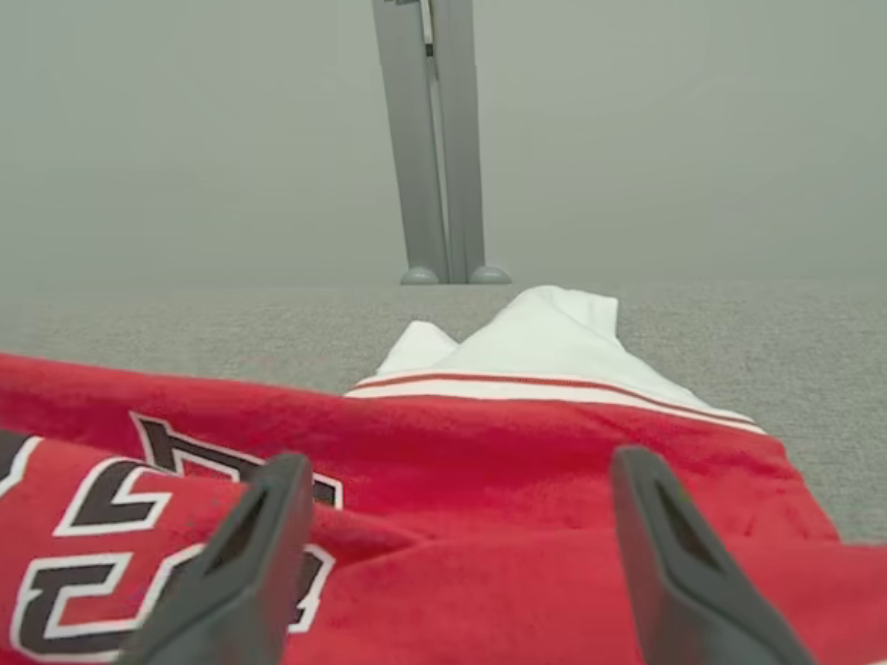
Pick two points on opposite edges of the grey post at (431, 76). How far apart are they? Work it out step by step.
Actual size ≈ 7.6 cm
Edges: (383, 82), (475, 72)
Size in the image = √((475 - 383)² + (82 - 72)²) = 93 px
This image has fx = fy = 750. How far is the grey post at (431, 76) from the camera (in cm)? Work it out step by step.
Distance = focal length × actual size / size in the image = 750 × 7.6 / 93 = 61.3 cm
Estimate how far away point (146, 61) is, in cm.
63.5
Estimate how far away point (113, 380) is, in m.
0.232
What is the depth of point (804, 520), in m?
0.222
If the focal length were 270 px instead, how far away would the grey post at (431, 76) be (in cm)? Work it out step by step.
Distance = focal length × actual size / size in the image = 270 × 7.6 / 93 = 22.1 cm
